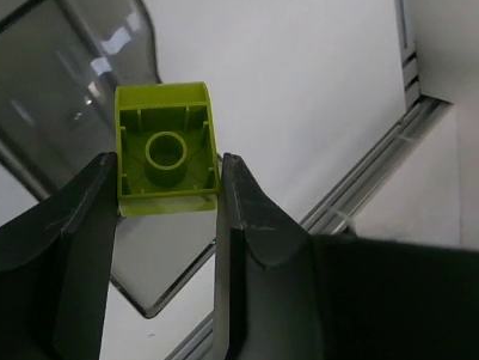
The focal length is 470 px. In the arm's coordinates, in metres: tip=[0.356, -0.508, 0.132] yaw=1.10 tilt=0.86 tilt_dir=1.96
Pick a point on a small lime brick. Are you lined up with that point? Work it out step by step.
Small lime brick: pixel (165, 144)
Where the gripper would land if it went straight down: (155, 166)
Gap right in the picture ~ 0.007 m
Gap up in the picture ~ 0.005 m
Picture right, in the arm's axes = (cos(yaw), sin(yaw)) = (cos(1.10), sin(1.10)) = (0.454, 0.891)
Picture up, in the arm's axes = (-sin(yaw), cos(yaw)) = (-0.891, 0.454)
Move = gap right * picture right + gap up * picture up = 0.007 * (0.454, 0.891) + 0.005 * (-0.891, 0.454) = (-0.001, 0.009) m
Target = tip + move = (0.356, -0.508) + (-0.001, 0.009) = (0.355, -0.499) m
Length of the move = sqrt((-0.001)**2 + 0.009**2) = 0.009 m
Lined up (within 0.02 m)? 0.009 < 0.02, so yes
